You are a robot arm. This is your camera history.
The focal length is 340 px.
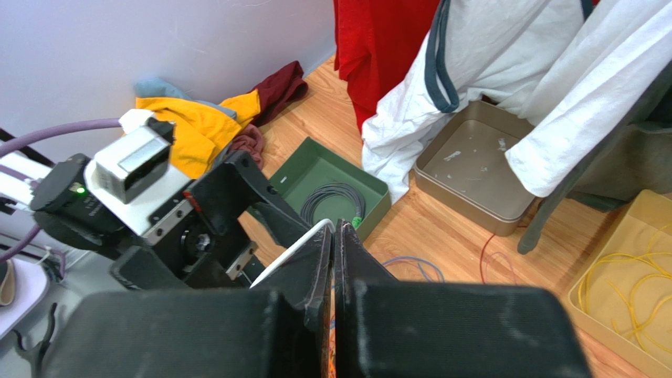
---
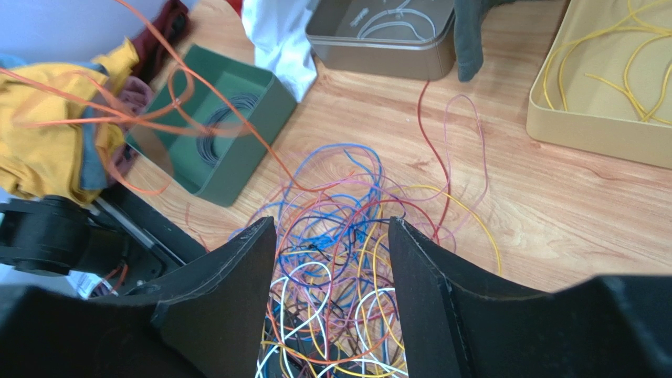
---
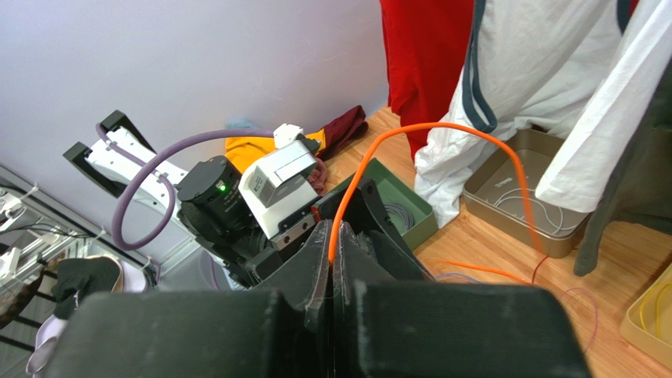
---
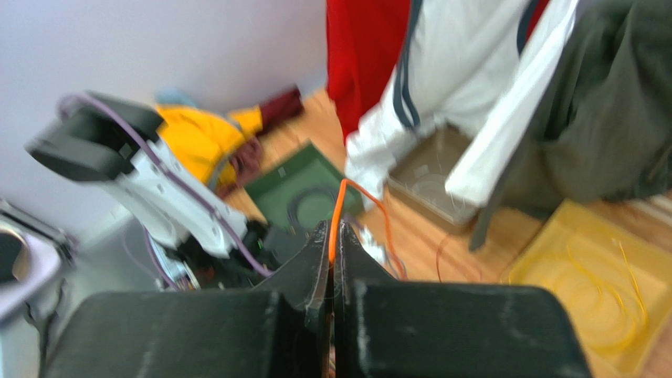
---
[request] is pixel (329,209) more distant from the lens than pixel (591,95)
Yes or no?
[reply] Yes
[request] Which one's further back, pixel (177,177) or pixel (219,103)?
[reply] pixel (219,103)
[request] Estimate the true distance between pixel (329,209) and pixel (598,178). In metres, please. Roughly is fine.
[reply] 0.47
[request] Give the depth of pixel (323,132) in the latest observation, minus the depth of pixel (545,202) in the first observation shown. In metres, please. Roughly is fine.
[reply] 0.47
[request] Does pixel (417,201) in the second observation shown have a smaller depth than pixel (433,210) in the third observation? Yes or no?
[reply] Yes
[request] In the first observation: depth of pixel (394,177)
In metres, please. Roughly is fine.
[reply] 0.61
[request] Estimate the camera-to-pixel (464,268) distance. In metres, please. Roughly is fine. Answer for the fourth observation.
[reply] 0.60
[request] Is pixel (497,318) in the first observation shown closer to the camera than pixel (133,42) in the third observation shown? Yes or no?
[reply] Yes
